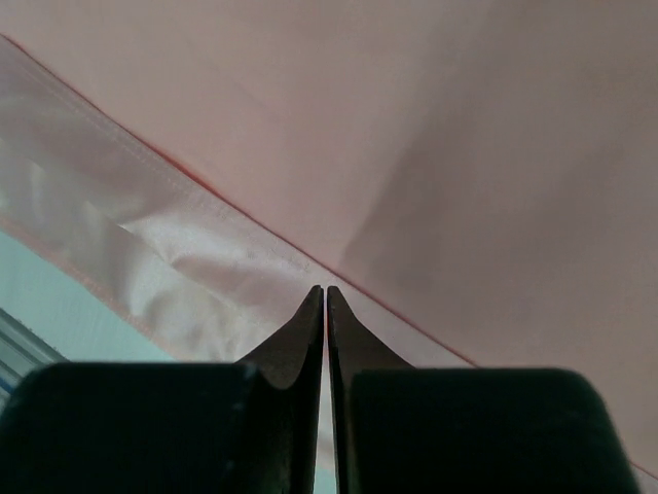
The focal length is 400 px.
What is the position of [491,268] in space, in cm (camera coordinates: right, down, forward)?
(6.1, 0.8, 15.3)

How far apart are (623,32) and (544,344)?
0.353ft

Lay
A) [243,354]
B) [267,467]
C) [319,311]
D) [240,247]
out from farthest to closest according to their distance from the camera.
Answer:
[243,354]
[240,247]
[319,311]
[267,467]

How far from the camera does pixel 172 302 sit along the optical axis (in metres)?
0.218

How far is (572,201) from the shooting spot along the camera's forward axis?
13.5cm

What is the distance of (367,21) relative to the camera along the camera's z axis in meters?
0.138

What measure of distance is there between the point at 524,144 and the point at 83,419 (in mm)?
142

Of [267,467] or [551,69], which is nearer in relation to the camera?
[267,467]

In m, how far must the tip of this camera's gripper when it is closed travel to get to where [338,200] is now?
0.040

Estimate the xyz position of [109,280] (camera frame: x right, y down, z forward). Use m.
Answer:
(-0.127, 0.020, 0.230)

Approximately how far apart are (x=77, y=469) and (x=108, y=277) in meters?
0.229

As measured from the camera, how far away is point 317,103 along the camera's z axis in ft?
0.506

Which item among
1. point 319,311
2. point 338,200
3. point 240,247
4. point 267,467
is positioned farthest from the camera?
point 240,247

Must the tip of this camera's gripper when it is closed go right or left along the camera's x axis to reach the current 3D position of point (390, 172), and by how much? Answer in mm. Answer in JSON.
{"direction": "right", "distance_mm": 26}

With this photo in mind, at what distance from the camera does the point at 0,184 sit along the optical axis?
0.773ft

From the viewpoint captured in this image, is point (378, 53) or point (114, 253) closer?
point (378, 53)

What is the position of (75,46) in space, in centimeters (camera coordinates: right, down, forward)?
(-11.8, -9.3, 18.5)

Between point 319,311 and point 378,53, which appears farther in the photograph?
point 378,53

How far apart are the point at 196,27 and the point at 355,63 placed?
0.069 metres

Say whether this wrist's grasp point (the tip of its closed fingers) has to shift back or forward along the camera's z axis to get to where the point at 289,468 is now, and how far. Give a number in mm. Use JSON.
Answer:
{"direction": "back", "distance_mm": 90}

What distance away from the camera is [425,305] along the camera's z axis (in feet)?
0.547

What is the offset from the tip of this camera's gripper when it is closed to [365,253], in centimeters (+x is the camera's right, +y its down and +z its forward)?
(1.7, -1.5, 1.9)

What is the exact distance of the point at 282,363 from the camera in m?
0.078

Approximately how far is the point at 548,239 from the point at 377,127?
7.3 cm

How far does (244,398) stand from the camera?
3.3 cm

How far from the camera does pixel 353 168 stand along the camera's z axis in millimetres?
158
